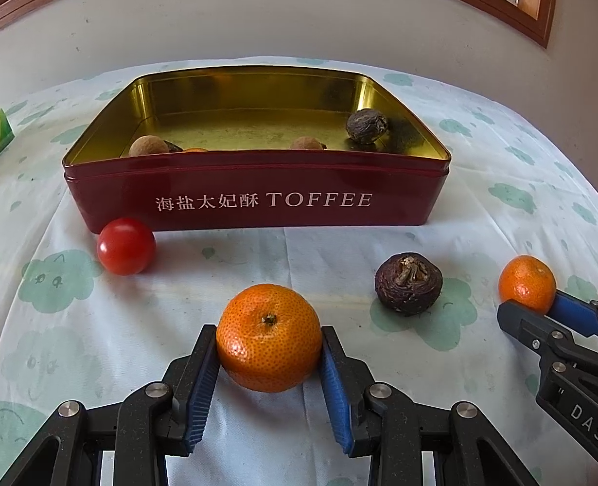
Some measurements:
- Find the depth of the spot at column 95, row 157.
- Looks like 0.168 metres.
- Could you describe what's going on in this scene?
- A black gripper with blue pads is holding a small orange citrus fruit above a patterned table covering. Behind it is an open dark red box with a gold interior and some round items inside, with a small shiny red fruit and a dark, wrinkled dried fruit in front of it. On the right, part of another gripper is next to a second, smaller orange fruit.
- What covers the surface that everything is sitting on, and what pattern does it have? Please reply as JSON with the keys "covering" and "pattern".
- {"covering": "white tablecloth", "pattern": "pale green cloud- or flower-like shapes"}
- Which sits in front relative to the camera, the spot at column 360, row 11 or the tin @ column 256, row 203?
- The tin @ column 256, row 203 is closer.
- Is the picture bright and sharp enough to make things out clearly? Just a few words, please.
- Yes, fairly sharp and adequately lit
